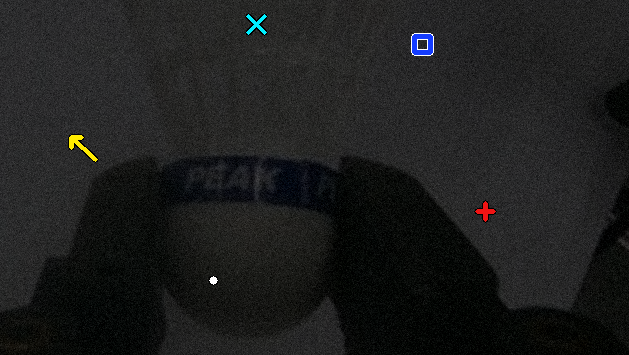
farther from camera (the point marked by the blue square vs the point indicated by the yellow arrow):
the point marked by the blue square
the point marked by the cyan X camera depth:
4 inches
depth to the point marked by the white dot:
4 inches
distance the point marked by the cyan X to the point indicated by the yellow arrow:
7 inches
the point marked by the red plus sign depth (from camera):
14 inches
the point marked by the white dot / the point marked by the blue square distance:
12 inches
